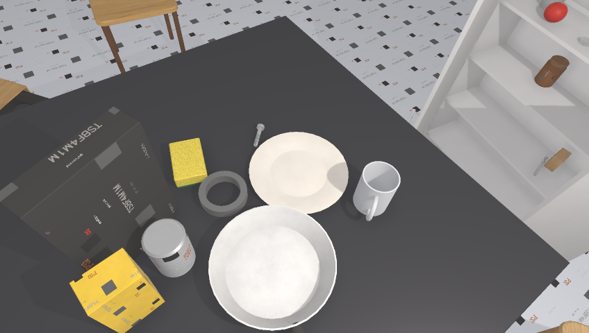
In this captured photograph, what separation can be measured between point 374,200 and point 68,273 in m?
0.605

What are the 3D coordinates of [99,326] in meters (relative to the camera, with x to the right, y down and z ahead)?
(-0.343, 0.282, 0.623)

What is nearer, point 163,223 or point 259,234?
point 163,223

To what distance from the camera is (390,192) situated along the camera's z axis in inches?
27.65

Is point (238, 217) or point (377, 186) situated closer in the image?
point (238, 217)

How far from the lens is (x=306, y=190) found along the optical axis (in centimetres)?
80.5

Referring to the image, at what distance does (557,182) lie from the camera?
55.03 inches

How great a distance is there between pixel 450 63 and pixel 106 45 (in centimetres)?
231.1

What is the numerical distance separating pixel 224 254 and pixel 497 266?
0.562 m

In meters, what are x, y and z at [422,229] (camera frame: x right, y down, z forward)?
(0.279, 0.138, 0.770)

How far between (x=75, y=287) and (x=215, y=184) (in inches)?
13.70

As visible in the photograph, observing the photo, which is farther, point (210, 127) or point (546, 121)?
point (546, 121)

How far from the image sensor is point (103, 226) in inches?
22.24

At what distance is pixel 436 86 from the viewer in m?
1.178

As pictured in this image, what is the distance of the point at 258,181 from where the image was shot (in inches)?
31.56

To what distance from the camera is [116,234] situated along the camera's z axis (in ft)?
1.984

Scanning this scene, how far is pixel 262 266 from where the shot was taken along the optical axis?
0.698 metres
